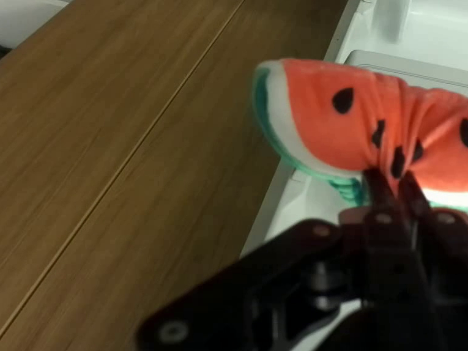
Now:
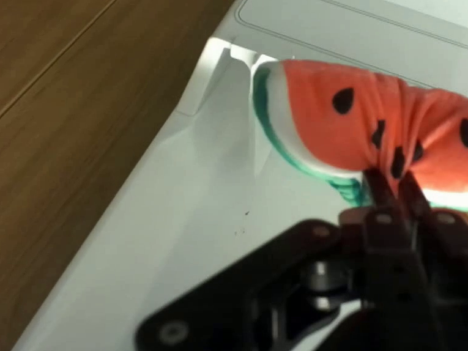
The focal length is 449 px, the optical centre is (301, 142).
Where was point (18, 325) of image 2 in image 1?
out of view
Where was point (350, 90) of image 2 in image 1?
moved
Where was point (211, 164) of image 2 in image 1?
hidden
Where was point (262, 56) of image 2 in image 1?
hidden
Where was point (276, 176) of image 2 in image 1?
hidden
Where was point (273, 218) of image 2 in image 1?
hidden
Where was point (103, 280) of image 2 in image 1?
hidden
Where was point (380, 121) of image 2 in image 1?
moved
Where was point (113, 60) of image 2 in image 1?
[190, 138]
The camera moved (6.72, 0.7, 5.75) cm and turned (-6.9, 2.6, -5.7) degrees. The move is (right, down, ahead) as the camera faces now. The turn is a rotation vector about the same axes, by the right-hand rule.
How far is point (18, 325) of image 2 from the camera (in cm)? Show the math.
Same point in image 1: out of view, so can't triangulate
Depth by eye ≈ 44.9 cm
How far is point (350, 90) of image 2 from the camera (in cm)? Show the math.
Same point in image 1: it moved, so can't triangulate
Depth by eye ≈ 17.0 cm
